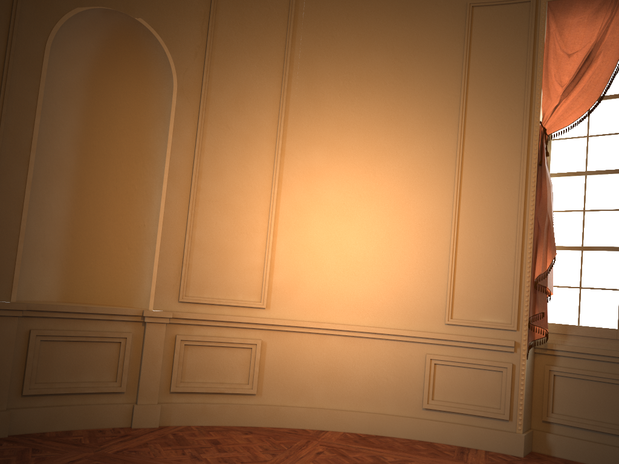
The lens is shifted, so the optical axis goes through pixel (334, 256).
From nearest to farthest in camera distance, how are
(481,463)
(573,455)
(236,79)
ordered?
1. (481,463)
2. (573,455)
3. (236,79)

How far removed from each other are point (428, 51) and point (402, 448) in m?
3.36

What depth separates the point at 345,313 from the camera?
4578mm

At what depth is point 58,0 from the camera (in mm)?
3824

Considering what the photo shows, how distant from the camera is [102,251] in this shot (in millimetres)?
4399

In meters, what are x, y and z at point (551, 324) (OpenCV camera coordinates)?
(1.78, 0.56, 4.40)

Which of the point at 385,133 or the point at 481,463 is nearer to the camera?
the point at 481,463

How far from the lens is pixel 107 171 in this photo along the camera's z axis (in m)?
4.44

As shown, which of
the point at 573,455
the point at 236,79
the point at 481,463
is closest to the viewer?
the point at 481,463

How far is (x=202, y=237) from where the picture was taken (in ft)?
14.3

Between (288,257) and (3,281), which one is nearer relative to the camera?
(3,281)

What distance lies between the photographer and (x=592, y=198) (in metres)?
4.35

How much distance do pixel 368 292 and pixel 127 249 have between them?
2.03 m

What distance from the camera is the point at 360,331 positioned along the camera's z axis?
4.54 meters

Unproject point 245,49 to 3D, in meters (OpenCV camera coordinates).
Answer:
(-0.75, -1.76, 4.57)

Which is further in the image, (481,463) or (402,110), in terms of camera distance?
(402,110)

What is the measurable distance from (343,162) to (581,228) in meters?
2.05

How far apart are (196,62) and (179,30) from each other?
275 millimetres

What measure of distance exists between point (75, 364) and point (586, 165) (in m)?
4.26

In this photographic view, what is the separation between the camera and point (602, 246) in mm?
4258

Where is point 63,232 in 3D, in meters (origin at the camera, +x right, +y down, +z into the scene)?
(-2.14, -0.19, 4.24)

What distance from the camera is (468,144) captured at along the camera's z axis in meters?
4.58

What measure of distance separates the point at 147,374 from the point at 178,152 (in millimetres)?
1761
